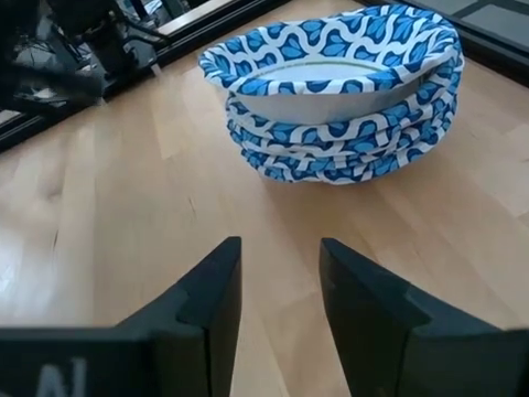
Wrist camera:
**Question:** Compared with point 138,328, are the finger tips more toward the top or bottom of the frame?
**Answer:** top

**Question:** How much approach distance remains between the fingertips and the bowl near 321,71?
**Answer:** around 25.0 cm

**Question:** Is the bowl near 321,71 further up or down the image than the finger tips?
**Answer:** up

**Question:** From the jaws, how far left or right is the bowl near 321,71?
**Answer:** right by 5.3 cm

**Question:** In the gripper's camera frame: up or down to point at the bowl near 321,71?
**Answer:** up

